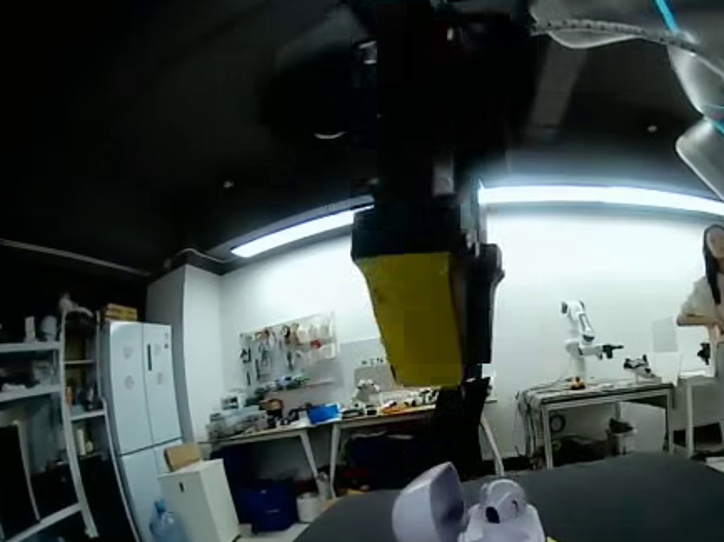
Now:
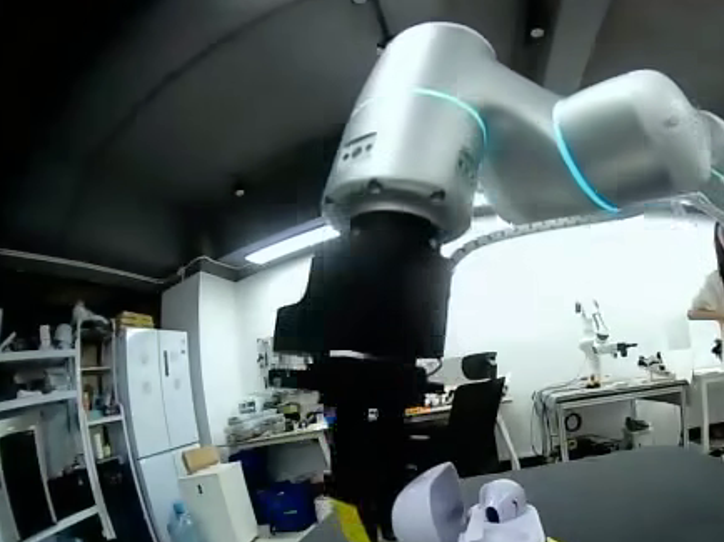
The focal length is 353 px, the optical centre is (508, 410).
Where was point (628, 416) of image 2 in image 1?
[612, 417]
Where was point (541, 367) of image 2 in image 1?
[522, 367]
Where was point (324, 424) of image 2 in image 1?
[306, 422]
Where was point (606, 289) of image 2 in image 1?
[593, 290]
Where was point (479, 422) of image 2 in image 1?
[463, 422]
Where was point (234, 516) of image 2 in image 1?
[216, 514]
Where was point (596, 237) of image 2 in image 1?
[584, 238]
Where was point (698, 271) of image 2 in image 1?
[686, 276]
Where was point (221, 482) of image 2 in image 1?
[202, 480]
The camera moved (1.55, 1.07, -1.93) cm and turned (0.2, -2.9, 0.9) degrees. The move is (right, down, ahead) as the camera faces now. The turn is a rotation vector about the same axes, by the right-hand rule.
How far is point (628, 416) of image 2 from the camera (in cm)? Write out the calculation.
Same point in image 1: (612, 417)
Lens distortion: small
Without the rotation = (612, 417) rotated by (-0.2, 2.9, -0.9) degrees = (632, 417)
Parallax in x = 632 − 628 = 4 px, too small to triangulate
Estimated depth ≈ 310.4 cm
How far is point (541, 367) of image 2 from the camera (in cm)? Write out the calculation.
Same point in image 1: (522, 367)
Lens distortion: small
Without the rotation = (522, 367) rotated by (-0.2, 2.9, -0.9) degrees = (539, 368)
Parallax in x = 539 − 541 = -2 px, too small to triangulate
Estimated depth ≈ 309.2 cm
